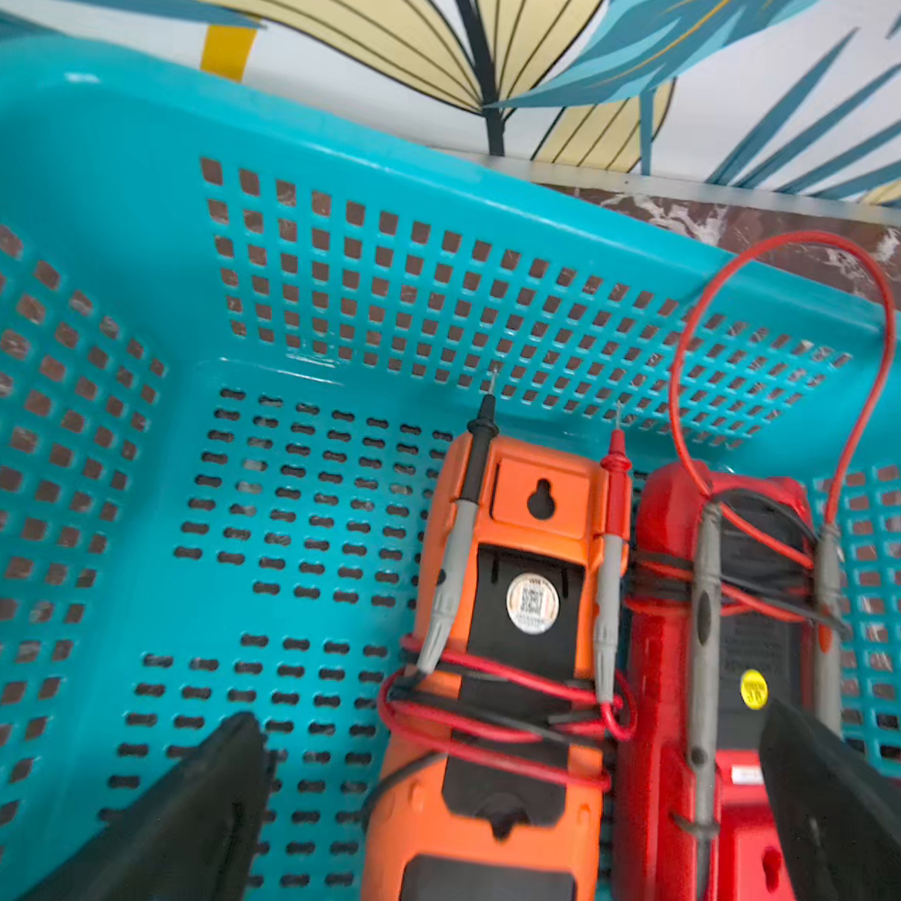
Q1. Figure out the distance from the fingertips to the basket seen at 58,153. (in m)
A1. 0.18

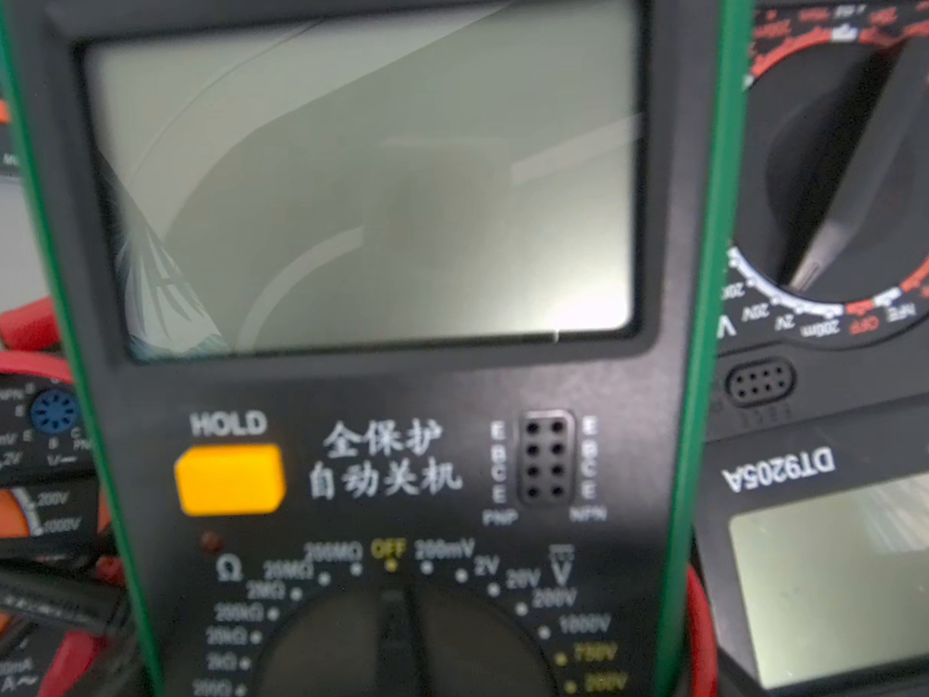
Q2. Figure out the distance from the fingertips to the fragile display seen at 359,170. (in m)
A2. 0.08

